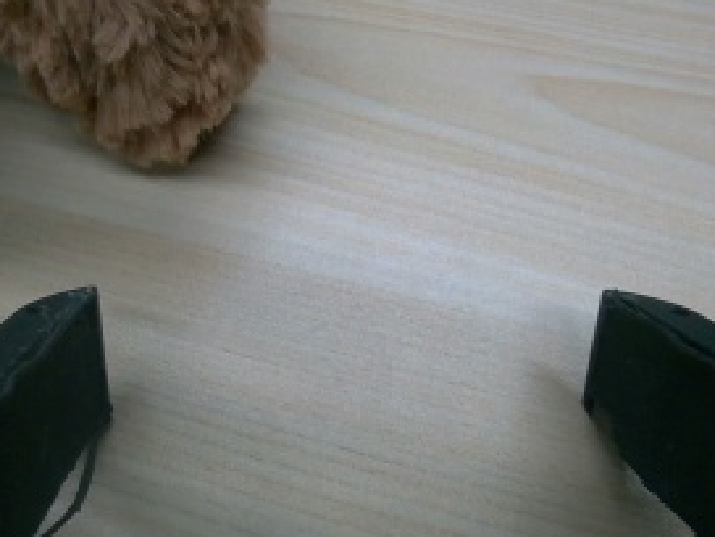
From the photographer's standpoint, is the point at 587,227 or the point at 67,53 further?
the point at 587,227

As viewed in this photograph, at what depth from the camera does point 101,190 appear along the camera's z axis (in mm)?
121

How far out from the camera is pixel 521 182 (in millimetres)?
130

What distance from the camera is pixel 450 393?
0.106m

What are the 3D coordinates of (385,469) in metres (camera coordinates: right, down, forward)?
(0.004, 0.035, 0.098)

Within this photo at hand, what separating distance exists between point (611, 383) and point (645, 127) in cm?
7.8

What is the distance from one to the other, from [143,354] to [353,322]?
1.59 inches

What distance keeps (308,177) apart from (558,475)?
7.6 centimetres

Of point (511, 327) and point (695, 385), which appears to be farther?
point (511, 327)

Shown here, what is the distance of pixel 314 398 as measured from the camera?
103mm

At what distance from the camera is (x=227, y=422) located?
99 mm

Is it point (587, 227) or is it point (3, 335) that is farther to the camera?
point (587, 227)

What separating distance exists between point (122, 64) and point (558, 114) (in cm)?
9.8

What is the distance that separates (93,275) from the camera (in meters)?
0.111

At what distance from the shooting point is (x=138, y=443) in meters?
0.096

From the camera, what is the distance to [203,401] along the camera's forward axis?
101 mm

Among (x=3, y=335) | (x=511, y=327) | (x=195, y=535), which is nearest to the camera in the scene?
(x=3, y=335)

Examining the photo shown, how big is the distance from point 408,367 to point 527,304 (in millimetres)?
27

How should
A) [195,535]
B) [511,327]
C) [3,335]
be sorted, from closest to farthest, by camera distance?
1. [3,335]
2. [195,535]
3. [511,327]

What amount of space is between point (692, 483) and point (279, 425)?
6.0cm

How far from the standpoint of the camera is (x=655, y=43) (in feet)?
0.508

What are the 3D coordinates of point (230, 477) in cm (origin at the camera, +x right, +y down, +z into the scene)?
(-2.2, 3.6, 9.5)

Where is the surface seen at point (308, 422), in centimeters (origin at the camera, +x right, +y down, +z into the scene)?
(-0.9, 2.7, 10.1)
